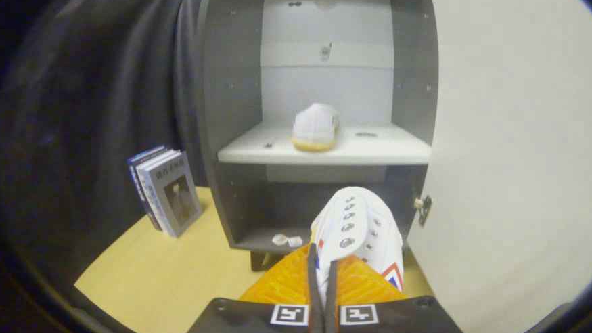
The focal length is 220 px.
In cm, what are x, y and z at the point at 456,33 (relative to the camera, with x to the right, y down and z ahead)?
(19.8, -19.5, 17.5)

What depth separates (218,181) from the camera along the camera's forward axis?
1.134ft

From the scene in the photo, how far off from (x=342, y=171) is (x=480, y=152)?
0.43 meters

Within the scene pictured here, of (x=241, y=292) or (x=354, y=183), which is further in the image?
(x=354, y=183)

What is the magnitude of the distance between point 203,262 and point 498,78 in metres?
0.69

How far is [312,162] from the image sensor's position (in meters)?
0.31

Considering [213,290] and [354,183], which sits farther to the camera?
[354,183]

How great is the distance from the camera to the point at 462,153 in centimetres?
21.2

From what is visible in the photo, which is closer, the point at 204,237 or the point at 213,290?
the point at 213,290

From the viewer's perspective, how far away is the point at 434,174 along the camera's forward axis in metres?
0.28

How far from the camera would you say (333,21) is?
436mm

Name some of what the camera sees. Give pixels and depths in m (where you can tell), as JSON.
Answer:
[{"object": "wooden tabletop", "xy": [170, 277], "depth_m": 0.424}, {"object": "white shoe", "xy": [359, 233]}, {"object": "cabinet", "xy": [237, 107], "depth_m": 0.403}]

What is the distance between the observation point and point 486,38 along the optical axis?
0.416ft

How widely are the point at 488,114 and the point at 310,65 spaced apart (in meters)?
0.44

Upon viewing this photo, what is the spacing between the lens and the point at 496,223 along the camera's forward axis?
0.476 ft

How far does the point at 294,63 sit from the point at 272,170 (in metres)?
0.33

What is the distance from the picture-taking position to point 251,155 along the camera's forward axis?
12.64 inches

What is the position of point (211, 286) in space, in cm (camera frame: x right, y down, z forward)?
(-20.7, 31.9, 41.7)
